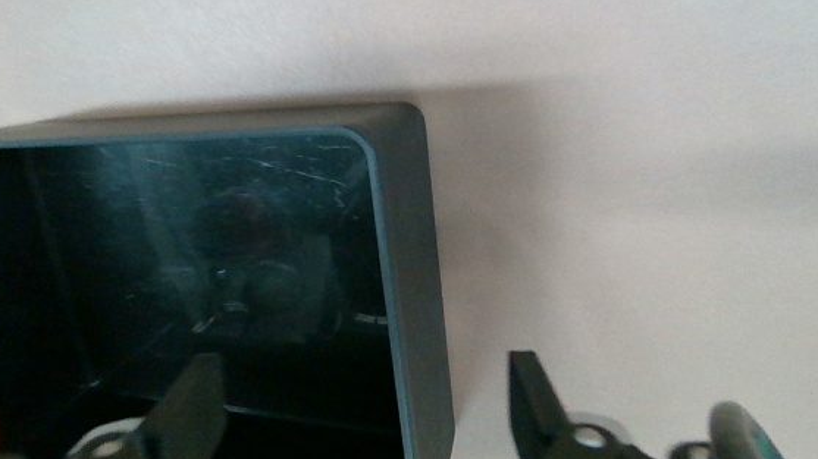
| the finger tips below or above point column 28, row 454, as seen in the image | above |
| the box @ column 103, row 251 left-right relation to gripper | left |
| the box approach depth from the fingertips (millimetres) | 231 |
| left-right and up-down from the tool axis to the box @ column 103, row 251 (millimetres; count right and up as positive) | (-197, -30) |
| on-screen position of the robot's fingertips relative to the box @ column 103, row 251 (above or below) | below |
